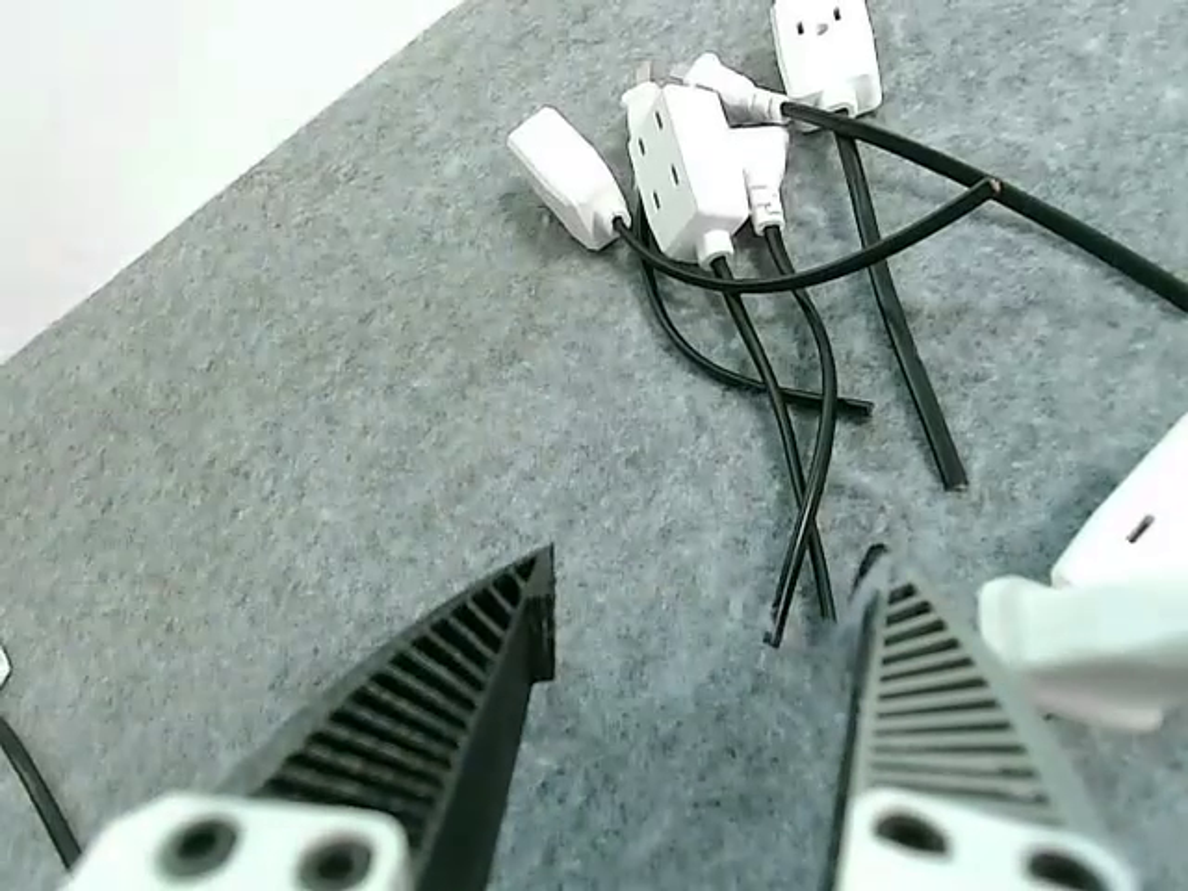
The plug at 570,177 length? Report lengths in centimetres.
4.5 cm
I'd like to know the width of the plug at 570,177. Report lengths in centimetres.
2.2 cm
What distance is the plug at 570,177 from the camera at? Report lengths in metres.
0.259 m
